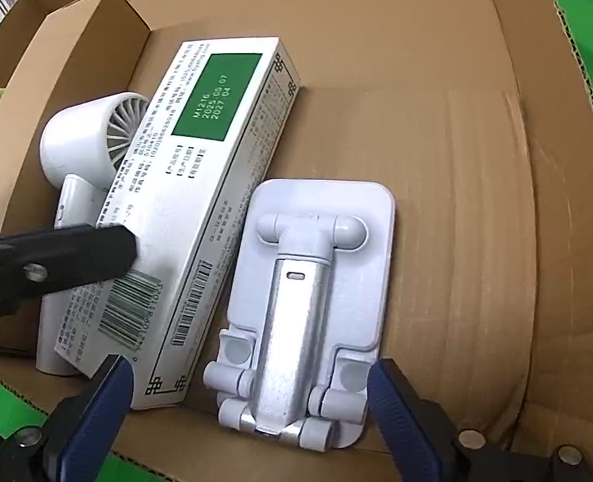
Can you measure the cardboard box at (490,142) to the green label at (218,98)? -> about 115 mm
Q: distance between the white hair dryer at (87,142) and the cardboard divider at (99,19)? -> about 105 mm
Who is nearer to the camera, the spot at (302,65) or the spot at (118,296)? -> the spot at (118,296)
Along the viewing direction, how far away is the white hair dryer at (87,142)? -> about 150 mm
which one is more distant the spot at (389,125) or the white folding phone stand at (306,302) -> the spot at (389,125)
